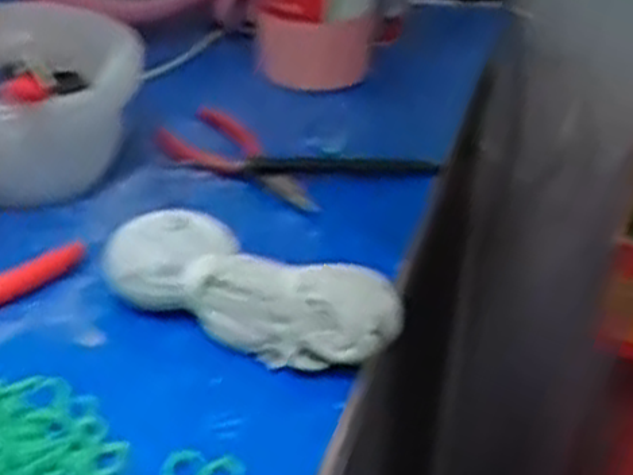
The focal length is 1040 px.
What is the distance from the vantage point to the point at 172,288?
1.540 feet

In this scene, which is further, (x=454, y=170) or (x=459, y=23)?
(x=454, y=170)

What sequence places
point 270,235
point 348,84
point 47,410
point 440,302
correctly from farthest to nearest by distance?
point 440,302 → point 348,84 → point 270,235 → point 47,410

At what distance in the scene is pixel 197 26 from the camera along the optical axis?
2.524 ft

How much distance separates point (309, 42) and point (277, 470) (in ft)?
1.162

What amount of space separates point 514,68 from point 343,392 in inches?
18.61

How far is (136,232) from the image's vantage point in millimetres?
497

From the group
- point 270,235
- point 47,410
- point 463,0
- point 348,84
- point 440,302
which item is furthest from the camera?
point 440,302

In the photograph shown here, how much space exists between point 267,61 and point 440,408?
0.456 meters

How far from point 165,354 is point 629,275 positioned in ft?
1.277

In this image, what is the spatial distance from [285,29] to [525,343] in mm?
436

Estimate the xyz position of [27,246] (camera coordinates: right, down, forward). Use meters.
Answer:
(-0.155, 0.005, 0.552)

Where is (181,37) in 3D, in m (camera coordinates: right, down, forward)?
(-0.102, -0.151, 0.781)

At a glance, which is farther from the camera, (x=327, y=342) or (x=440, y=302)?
(x=440, y=302)

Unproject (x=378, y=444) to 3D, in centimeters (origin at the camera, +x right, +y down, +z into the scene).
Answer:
(6.3, 21.2, 107.7)

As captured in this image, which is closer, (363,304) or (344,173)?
(363,304)

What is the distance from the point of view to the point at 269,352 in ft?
1.497

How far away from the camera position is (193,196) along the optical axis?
579 millimetres

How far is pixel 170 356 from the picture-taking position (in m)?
0.467

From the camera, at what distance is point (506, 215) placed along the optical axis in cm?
101.3

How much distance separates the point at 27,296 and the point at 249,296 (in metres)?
0.119

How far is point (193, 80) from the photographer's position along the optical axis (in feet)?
2.471

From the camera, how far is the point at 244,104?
2.411 ft
